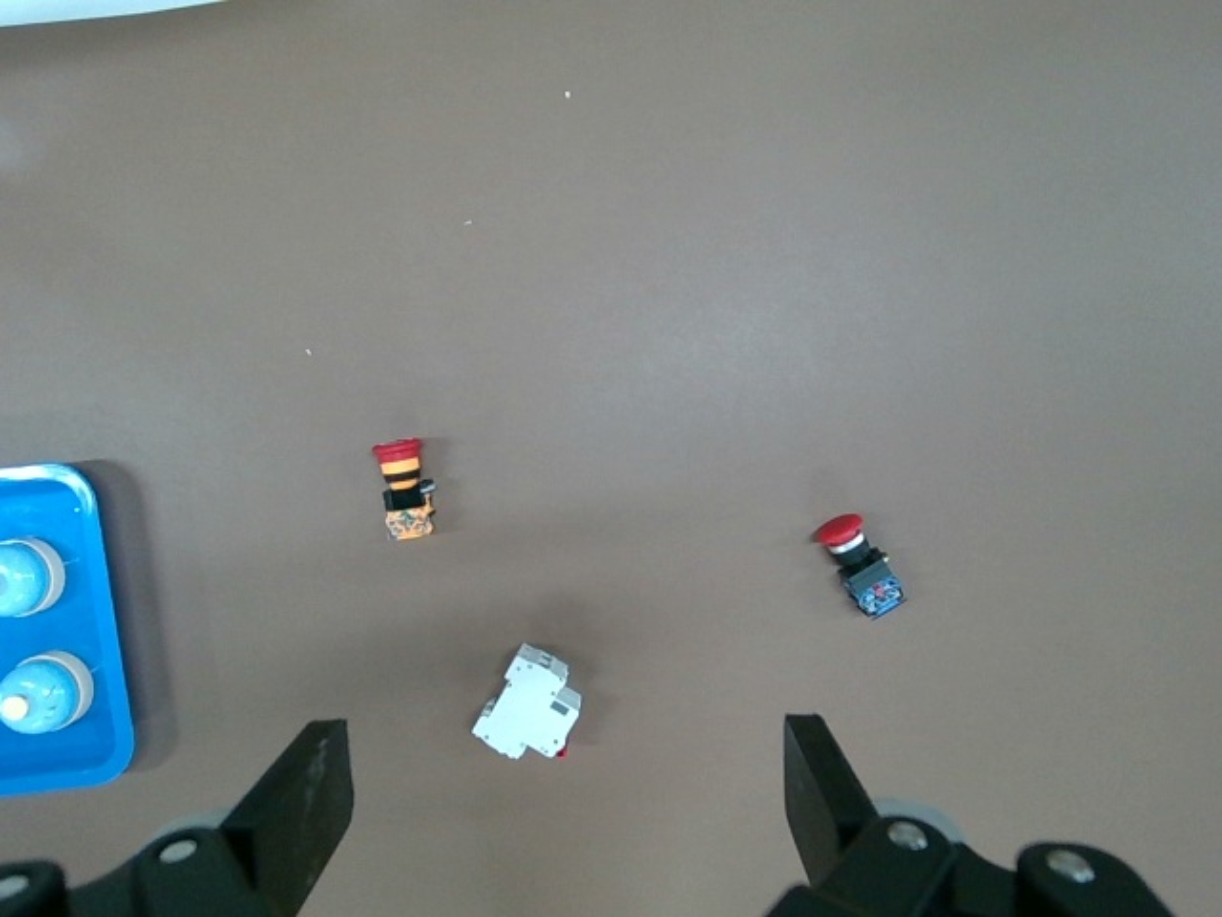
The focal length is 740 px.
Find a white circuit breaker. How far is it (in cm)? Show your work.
Location: (531, 703)
Edge pixels: (508, 754), (562, 662)
Span in the image = sqrt((562 - 508)^2 + (754 - 662)^2) = 107 px
True span: about 8.3 cm
Distance from the camera = focal length * true span / span in the image = 740 * 8.3 / 107 = 57.4 cm
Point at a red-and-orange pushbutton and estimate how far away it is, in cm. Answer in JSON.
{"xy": [405, 491], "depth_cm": 58.0}
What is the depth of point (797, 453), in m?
0.60
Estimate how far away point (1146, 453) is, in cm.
59.3
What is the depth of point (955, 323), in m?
0.59
